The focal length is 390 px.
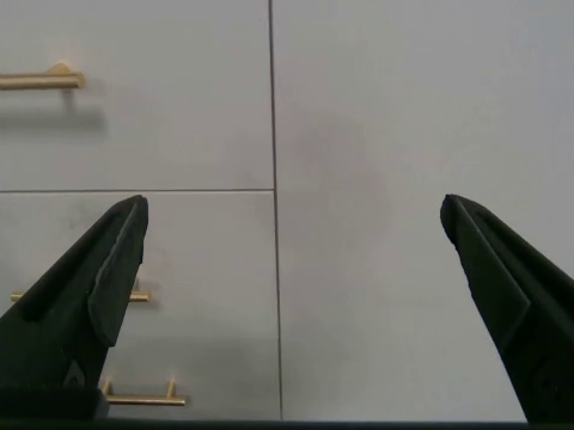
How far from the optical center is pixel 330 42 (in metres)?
0.27

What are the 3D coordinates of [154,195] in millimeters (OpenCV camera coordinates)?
(-119, -18, 345)

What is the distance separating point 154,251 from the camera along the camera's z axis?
0.39 meters

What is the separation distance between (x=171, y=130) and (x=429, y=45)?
0.653 ft

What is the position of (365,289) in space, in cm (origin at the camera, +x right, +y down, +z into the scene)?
(8.6, 8.3, 43.4)

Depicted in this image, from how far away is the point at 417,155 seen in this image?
1.069ft

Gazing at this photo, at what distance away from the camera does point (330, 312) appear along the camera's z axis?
0.46 m

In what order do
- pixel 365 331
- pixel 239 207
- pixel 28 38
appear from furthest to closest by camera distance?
pixel 365 331 > pixel 239 207 > pixel 28 38

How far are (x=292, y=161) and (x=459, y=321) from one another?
30.7cm

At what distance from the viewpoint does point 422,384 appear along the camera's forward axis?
1.873 feet

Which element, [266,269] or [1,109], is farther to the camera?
[266,269]

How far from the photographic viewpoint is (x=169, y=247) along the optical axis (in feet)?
1.27

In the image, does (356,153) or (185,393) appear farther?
(185,393)

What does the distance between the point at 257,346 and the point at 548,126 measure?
38.9 centimetres

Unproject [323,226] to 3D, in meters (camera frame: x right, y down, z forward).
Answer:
(0.034, 0.011, 0.373)

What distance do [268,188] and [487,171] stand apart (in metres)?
0.19

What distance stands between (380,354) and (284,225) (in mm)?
260

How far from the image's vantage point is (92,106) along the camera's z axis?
291mm

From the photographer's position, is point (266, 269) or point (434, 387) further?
point (434, 387)

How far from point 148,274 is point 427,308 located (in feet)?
1.04

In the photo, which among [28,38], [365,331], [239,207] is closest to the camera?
[28,38]

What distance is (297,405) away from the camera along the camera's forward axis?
60.7 cm

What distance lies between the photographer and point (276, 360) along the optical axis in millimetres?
519
